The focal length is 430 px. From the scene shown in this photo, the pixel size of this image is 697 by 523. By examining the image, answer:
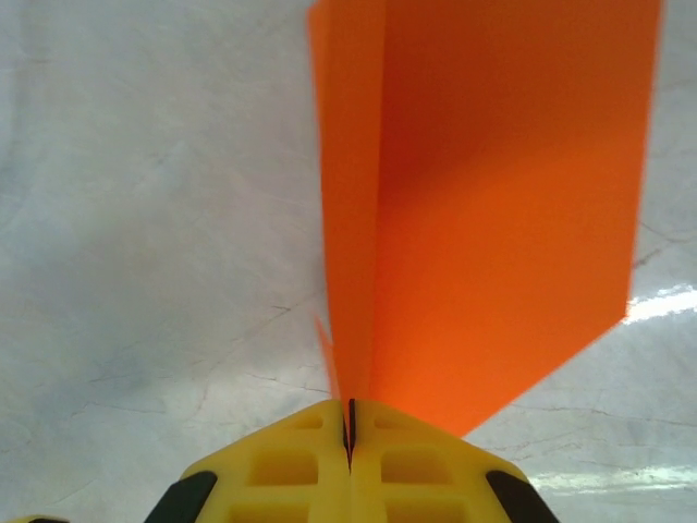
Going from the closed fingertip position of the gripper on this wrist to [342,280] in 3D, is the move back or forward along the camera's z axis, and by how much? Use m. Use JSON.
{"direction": "forward", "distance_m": 0.072}

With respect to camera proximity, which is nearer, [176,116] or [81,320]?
[176,116]

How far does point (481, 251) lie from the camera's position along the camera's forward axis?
0.140m

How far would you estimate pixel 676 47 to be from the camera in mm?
109

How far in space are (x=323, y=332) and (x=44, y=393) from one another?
0.216m

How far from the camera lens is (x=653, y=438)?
0.148m

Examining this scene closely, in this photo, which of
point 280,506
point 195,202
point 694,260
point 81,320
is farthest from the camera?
point 81,320

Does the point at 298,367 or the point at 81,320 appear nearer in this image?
the point at 298,367

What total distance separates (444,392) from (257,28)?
14.7 centimetres

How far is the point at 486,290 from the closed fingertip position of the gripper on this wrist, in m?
0.074

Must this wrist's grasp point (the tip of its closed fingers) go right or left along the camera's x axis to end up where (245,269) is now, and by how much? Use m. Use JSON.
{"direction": "left", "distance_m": 0.043}

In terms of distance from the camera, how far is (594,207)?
127mm

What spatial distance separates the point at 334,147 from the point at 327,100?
0.050ft

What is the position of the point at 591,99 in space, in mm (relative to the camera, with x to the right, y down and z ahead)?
(69, -45, 118)

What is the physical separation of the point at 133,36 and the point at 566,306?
0.183m

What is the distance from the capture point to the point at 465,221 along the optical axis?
0.139 metres

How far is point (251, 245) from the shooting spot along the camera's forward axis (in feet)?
0.578

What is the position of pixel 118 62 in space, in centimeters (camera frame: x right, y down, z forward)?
(-8.8, -7.8, 16.6)

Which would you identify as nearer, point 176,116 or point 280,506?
point 280,506

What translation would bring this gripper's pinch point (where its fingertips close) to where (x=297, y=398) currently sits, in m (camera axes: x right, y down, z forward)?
(-0.023, 0.028, 0.106)

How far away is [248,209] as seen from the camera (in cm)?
17.0

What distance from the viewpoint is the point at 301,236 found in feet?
0.546

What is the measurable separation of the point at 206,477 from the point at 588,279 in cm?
12.5

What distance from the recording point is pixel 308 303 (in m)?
0.177

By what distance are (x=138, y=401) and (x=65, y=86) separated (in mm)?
166

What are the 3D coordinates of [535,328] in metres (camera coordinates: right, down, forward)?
(0.065, 0.022, 0.145)

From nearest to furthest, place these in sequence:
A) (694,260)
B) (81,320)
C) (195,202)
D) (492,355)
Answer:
(694,260)
(492,355)
(195,202)
(81,320)
